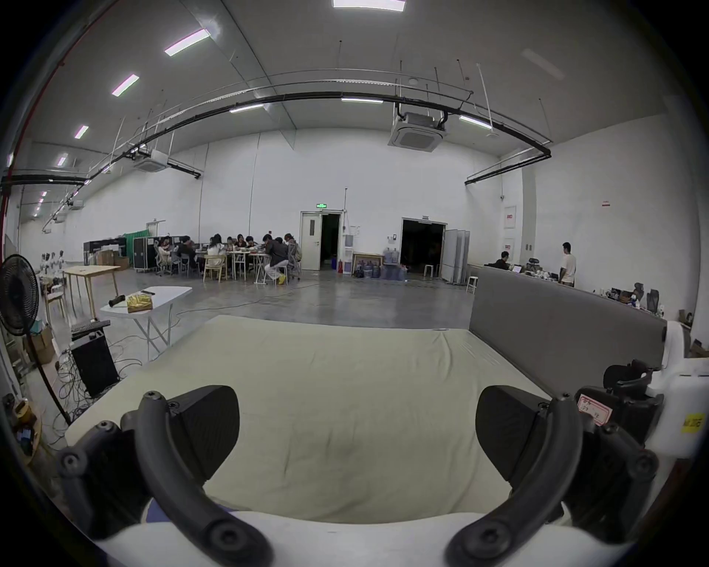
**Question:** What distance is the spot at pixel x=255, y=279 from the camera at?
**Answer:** Depth: 524.1 cm.

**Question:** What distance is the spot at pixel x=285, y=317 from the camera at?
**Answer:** Depth: 290.5 cm.

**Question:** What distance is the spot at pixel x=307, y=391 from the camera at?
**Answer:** Depth: 76.7 cm.

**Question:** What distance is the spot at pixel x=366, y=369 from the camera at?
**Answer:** Depth: 96.2 cm.

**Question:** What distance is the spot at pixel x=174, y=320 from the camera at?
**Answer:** Depth: 219.5 cm.

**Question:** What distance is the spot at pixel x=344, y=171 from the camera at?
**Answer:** Depth: 661.7 cm.

